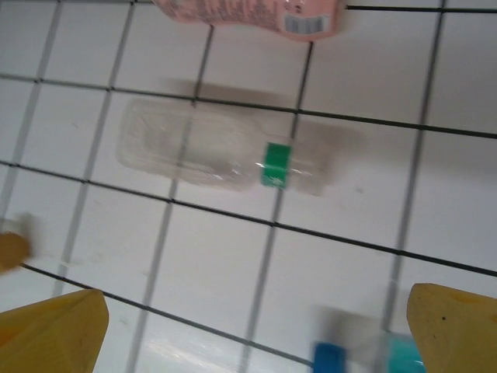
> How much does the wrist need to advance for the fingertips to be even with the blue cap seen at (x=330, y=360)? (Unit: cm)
6 centimeters
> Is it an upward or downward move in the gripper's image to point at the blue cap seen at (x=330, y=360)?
down
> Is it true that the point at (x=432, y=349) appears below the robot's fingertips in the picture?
yes
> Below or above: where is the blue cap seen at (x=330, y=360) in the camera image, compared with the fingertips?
below
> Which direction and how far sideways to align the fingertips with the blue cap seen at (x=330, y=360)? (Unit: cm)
right: 5 centimeters
